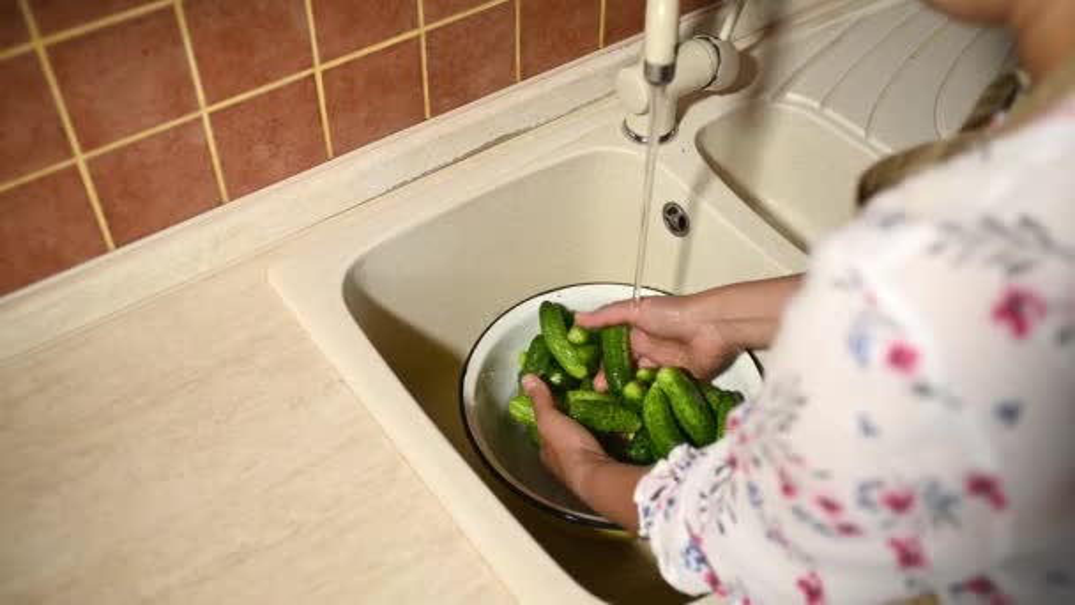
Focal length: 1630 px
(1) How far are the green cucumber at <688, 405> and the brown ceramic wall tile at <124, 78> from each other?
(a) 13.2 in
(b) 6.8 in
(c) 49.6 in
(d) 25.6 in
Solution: (d)
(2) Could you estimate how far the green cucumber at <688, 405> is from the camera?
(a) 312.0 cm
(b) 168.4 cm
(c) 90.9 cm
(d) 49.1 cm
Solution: (b)
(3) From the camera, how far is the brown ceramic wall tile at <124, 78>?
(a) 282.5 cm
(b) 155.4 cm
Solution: (b)
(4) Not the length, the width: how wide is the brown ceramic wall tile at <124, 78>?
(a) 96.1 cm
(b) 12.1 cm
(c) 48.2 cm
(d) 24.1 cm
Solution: (b)
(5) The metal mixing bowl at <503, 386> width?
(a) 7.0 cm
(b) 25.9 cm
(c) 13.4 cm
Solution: (b)
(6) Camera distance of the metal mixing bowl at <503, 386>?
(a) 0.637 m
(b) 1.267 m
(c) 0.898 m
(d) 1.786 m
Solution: (d)
